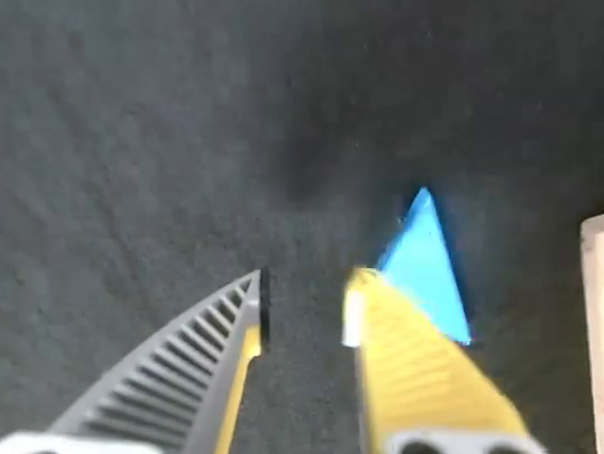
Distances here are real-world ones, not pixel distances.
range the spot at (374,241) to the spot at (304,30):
2.3 inches
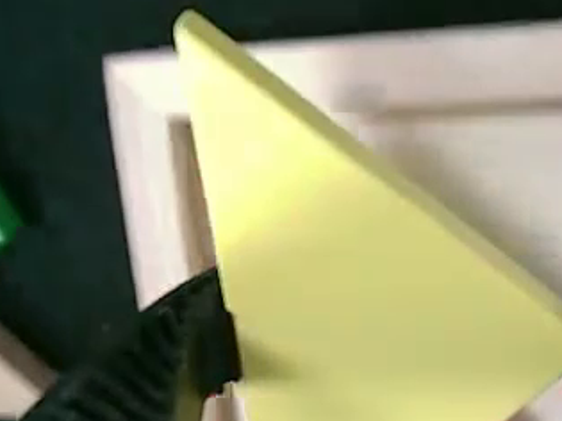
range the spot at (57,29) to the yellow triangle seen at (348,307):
2.9 inches
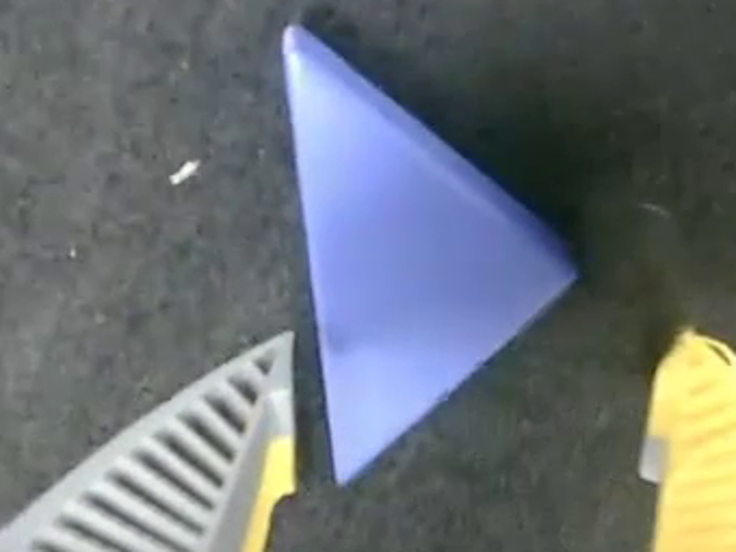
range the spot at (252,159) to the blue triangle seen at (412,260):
0.9 inches
